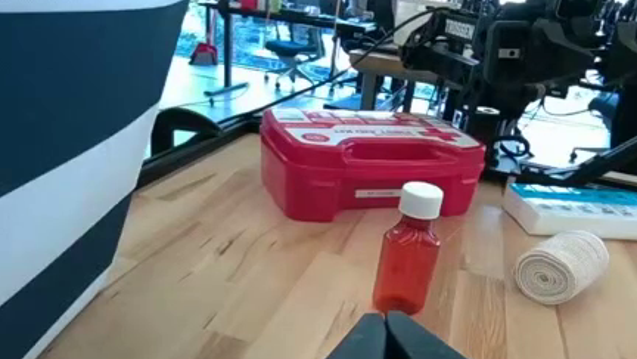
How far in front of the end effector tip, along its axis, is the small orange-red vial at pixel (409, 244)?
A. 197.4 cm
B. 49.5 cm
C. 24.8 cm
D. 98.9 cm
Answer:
C
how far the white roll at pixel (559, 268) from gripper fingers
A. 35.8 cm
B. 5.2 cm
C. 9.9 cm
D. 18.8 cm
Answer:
A
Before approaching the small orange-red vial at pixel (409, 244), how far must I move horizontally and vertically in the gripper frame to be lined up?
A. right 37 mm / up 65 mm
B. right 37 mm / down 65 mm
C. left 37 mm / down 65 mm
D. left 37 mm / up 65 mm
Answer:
B
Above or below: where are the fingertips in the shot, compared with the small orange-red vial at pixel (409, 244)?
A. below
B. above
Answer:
A
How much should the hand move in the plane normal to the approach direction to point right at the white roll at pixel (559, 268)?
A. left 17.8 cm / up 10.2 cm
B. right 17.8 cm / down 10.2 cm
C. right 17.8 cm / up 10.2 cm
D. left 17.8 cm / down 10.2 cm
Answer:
B
